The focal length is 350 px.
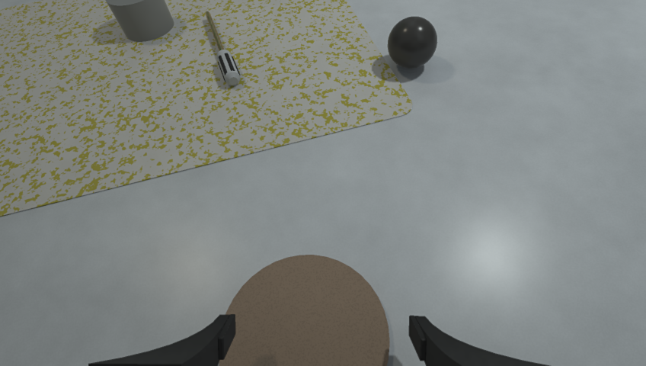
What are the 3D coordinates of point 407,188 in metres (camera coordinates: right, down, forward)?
(0.055, 0.004, 0.230)

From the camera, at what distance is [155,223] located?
0.750 feet

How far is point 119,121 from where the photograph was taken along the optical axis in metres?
0.289

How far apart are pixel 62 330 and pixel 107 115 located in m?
0.176

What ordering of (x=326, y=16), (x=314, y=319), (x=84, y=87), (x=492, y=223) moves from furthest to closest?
(x=326, y=16)
(x=84, y=87)
(x=492, y=223)
(x=314, y=319)

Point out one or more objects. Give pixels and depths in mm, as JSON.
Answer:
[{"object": "cylinder", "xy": [142, 18], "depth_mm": 342}, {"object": "coaster", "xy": [308, 317], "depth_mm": 182}, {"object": "screwdriver", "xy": [224, 57], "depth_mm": 308}, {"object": "ball", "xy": [412, 42], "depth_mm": 270}]

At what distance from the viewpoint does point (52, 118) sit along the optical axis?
0.298 meters

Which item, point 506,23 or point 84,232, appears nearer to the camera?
point 84,232

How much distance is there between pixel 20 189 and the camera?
0.832ft

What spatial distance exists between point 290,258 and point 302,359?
0.175 ft

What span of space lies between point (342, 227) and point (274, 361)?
0.271 ft

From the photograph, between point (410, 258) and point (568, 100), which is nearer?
point (410, 258)

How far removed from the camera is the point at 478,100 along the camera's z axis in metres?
0.273

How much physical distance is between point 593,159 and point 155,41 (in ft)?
1.292

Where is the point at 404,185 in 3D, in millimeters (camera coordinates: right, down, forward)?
(54, 2, 231)

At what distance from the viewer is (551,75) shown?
0.929 ft

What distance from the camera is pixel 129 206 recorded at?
23.9 centimetres

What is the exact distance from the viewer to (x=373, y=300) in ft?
0.607
